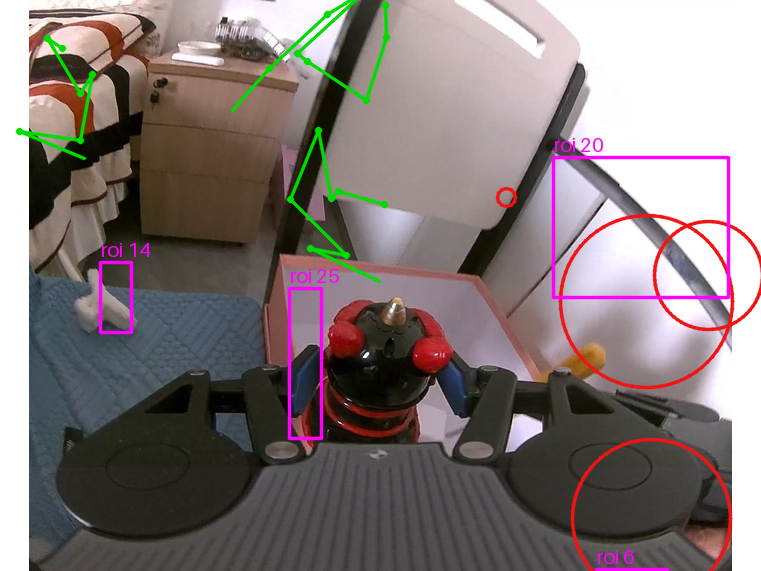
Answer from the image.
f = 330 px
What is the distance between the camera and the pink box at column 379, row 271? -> around 42.3 centimeters
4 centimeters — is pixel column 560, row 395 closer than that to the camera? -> no
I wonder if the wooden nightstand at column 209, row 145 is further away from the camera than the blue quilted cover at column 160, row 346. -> yes
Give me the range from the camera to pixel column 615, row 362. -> around 33.6 centimeters
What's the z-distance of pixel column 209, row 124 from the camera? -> around 71.4 centimeters
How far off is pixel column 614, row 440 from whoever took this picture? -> around 5.2 centimeters
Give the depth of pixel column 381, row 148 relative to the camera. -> around 34.9 centimeters
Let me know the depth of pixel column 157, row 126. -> around 65.6 centimeters
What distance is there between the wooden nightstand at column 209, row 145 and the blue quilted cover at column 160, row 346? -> around 63.6 centimeters
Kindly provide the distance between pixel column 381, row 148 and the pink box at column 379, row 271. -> around 15.5 centimeters
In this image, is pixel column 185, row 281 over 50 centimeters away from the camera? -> yes
